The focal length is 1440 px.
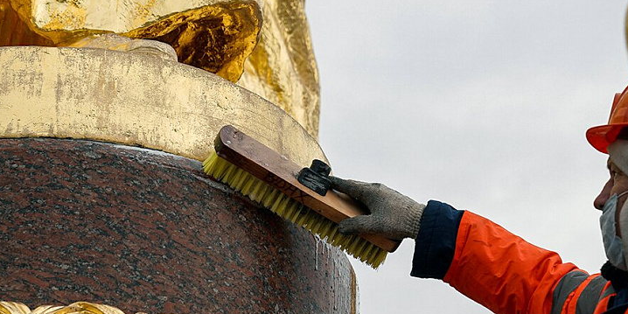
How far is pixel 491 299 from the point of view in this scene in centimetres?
332

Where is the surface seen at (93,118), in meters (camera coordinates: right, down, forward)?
(-0.49, -0.09, 3.20)

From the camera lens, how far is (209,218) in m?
3.18

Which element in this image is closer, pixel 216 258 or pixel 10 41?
pixel 216 258

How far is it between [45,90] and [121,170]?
0.87 ft

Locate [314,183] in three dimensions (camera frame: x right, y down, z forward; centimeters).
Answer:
(0, 6, 331)

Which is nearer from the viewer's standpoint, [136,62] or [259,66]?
[136,62]

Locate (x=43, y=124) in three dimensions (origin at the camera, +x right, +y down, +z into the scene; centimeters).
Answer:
(-60, -7, 318)

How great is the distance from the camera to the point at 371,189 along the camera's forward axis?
3.37 meters

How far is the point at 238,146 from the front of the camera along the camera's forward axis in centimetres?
320

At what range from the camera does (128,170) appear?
3147 mm

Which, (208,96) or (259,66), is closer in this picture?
(208,96)

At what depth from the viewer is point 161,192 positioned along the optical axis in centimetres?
315

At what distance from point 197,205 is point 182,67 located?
362 millimetres

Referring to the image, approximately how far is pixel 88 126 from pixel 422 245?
0.81 metres

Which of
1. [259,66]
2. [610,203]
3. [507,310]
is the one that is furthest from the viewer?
[259,66]

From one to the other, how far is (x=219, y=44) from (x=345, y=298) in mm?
779

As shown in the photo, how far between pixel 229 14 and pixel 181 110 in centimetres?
55

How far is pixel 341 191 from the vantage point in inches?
133

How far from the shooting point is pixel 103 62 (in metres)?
3.26

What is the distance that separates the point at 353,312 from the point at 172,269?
78 cm

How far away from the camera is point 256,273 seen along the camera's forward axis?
3.20 m

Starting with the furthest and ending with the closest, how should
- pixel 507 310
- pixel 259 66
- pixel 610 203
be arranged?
pixel 259 66, pixel 507 310, pixel 610 203
